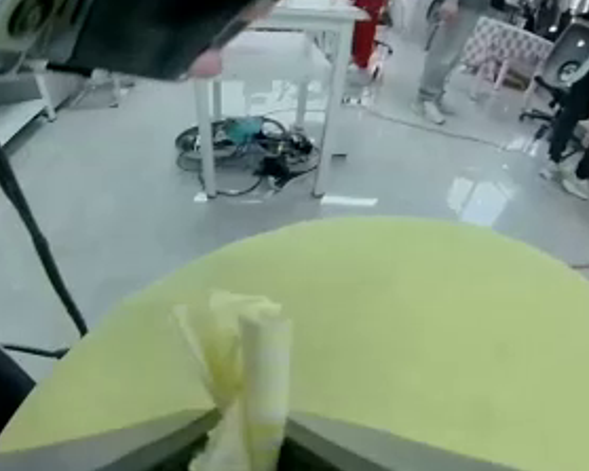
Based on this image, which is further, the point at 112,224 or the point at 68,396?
the point at 112,224

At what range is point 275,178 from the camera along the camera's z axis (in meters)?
1.519

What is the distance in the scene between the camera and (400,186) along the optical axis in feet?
5.289

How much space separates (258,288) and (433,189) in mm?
1634

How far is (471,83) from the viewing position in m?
3.056

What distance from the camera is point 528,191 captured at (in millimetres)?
1769

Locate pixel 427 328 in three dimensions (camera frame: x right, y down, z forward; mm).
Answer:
(96, 65, 215)

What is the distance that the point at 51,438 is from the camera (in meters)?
0.130

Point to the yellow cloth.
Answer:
(239, 389)

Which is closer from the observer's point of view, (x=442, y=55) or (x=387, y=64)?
(x=442, y=55)

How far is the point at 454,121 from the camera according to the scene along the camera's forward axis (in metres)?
2.305

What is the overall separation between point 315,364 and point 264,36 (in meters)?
1.675

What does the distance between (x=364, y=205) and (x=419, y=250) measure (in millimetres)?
1242

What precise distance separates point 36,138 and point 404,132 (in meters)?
2.468

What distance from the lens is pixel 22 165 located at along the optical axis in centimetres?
147.3

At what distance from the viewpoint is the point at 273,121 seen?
5.657 ft

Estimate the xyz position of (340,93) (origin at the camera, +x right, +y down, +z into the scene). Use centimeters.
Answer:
(18.7, -54.9, 118.6)
